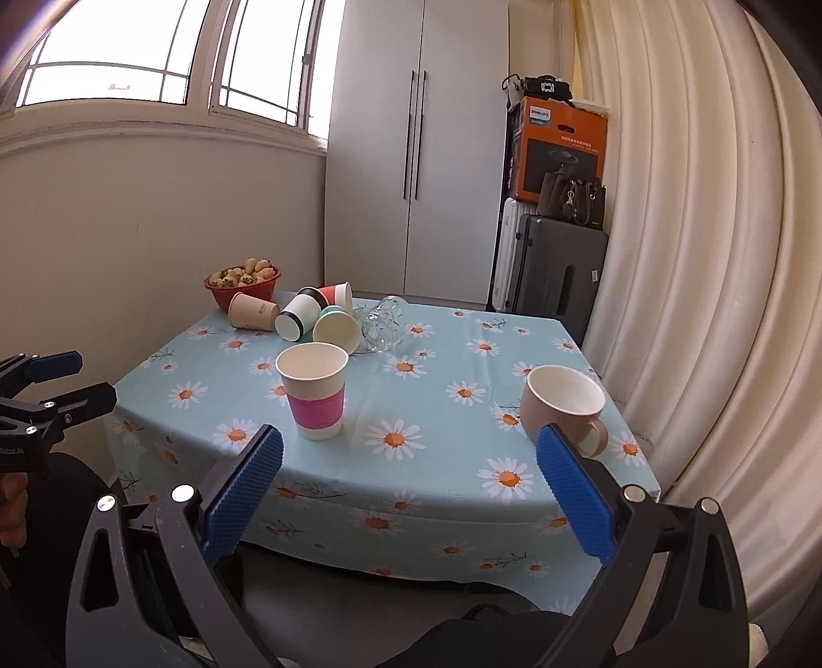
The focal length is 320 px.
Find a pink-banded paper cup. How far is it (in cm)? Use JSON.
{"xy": [321, 379], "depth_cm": 28.7}
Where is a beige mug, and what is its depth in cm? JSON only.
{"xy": [558, 395], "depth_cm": 36.9}
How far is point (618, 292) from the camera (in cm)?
108.5
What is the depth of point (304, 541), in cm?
35.8
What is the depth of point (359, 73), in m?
1.30
